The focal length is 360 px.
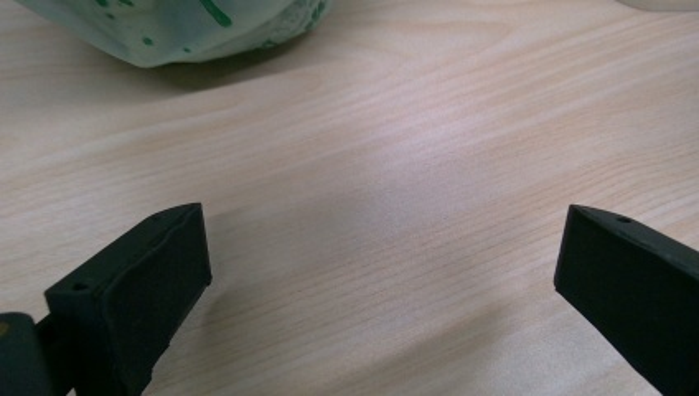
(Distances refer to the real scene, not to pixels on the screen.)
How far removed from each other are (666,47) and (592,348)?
0.156 meters

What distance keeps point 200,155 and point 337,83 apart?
59 millimetres

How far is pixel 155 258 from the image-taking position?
0.218 feet

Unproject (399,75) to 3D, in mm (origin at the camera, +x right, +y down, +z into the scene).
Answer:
(21, -50, 146)

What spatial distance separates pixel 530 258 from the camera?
0.117m

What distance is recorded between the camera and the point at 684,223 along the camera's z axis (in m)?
0.128

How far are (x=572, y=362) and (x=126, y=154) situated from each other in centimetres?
15.4

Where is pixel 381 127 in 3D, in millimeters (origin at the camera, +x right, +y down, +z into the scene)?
(13, -26, 133)

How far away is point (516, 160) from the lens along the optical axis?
5.24 inches

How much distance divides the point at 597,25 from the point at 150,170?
0.688 ft

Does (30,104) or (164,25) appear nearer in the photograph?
(164,25)

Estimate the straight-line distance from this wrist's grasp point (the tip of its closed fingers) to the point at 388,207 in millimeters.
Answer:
8

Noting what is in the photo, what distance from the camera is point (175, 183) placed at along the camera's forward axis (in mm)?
115

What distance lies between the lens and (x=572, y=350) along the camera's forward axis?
10.5 centimetres

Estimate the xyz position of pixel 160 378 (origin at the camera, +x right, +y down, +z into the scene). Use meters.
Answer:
(-0.048, 0.047, 0.092)

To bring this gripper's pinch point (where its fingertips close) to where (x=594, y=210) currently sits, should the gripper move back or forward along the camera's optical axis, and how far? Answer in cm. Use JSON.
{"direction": "back", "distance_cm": 3.3}

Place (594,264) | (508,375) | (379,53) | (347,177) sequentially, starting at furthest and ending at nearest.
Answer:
(379,53), (347,177), (508,375), (594,264)

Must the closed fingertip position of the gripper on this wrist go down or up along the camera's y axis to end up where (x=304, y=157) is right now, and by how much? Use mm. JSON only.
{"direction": "up", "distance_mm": 20}

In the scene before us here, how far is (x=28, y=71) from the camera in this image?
5.07 inches

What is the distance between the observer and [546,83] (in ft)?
0.500

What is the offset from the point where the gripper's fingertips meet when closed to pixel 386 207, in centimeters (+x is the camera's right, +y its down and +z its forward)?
(0.2, -0.3, 0.7)

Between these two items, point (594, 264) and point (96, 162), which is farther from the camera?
point (96, 162)

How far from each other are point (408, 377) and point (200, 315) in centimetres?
6.0

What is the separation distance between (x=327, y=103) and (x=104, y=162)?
78 millimetres

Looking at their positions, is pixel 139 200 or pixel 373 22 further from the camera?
pixel 373 22

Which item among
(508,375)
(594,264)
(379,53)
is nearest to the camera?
(594,264)

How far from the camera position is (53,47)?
0.135 metres
